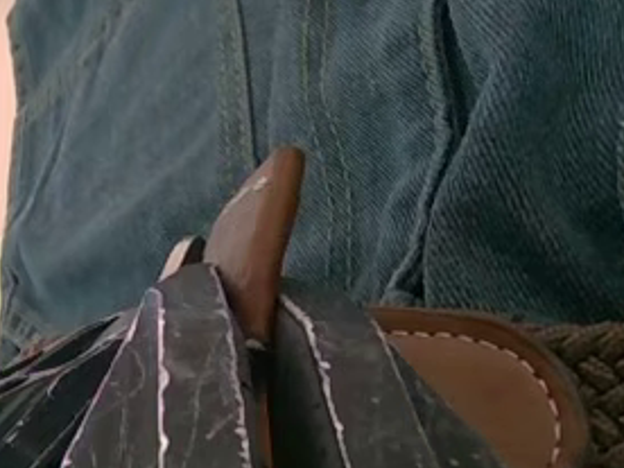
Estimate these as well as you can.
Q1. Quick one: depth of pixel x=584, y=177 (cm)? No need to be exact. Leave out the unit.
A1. 15

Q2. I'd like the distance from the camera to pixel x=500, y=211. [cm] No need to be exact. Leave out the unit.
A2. 16

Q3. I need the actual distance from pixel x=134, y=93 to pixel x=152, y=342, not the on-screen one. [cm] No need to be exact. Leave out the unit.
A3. 24

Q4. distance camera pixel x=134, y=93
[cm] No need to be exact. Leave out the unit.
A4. 30

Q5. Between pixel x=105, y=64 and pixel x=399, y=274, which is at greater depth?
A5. pixel x=105, y=64

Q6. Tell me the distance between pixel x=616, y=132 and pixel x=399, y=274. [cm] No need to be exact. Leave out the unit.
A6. 5

